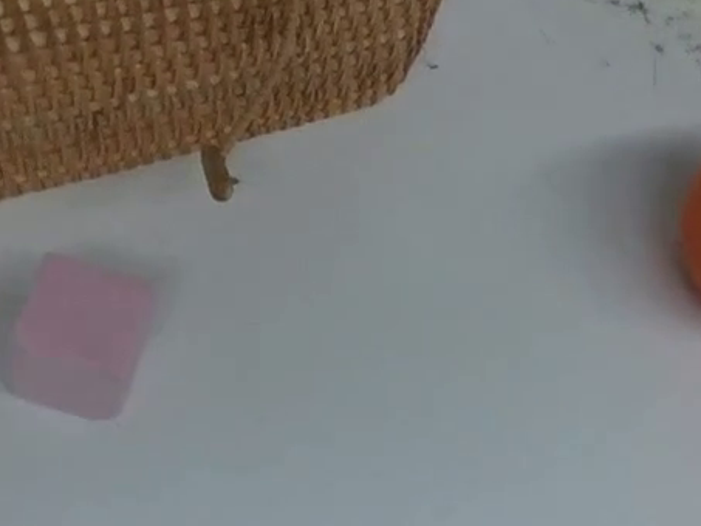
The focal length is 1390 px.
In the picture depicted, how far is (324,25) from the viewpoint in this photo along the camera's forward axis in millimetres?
492

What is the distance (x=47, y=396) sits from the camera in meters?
0.450

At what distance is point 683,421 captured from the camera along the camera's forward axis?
1.658 ft

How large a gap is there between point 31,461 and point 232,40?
154mm

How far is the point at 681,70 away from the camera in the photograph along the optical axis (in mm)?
599

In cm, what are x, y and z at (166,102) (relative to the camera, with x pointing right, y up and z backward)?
(-6.3, 5.5, -48.7)

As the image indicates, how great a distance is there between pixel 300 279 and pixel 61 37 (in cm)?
12.1

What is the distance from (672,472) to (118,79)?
235mm

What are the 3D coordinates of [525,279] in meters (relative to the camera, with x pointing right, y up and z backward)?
(0.066, -0.006, -0.524)

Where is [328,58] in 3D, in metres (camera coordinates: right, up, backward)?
(-0.008, 0.073, -0.510)

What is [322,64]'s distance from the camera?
51.1 cm

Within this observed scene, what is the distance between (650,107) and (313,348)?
0.191 metres

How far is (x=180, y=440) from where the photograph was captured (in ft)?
1.510

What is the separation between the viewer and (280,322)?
1.616 feet

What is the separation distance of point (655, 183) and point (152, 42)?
0.216 metres

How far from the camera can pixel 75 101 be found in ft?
1.527

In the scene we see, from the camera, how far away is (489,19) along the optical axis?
59.0 cm

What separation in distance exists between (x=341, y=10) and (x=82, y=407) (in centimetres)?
16.2
